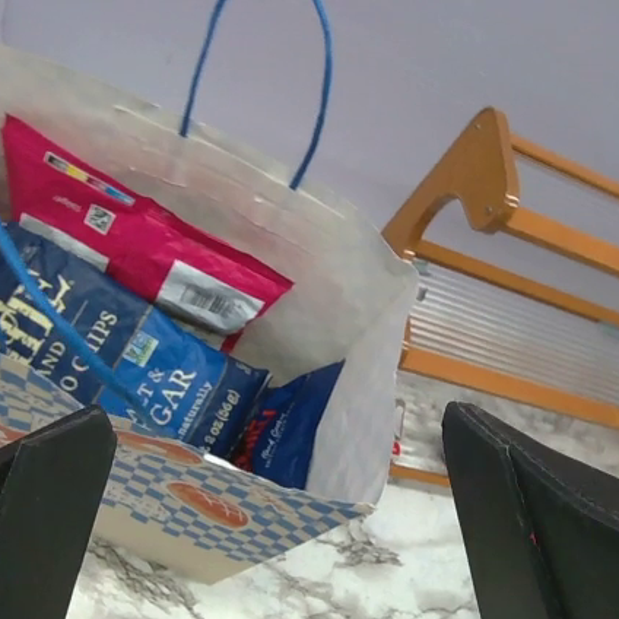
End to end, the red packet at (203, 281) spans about 7.1 inches.
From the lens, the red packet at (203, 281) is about 14.8 inches away.
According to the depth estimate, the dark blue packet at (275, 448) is 15.6 inches from the camera.
